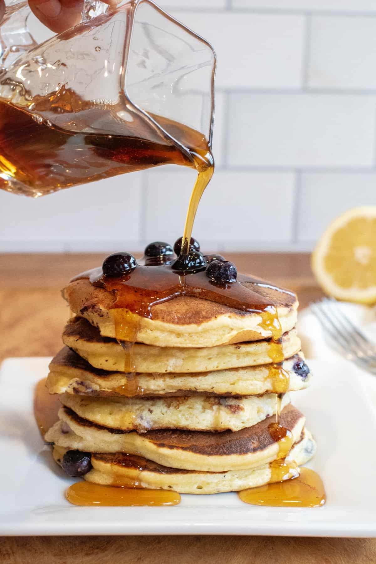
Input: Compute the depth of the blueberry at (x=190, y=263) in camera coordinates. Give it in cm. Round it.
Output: 38 cm
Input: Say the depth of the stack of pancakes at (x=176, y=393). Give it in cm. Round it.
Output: 36 cm
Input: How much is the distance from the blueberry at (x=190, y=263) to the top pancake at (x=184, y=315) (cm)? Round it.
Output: 4 cm
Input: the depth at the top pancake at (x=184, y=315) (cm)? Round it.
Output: 36 cm
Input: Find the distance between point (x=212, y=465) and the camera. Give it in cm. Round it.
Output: 36 cm
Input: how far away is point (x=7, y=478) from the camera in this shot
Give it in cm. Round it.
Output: 36 cm
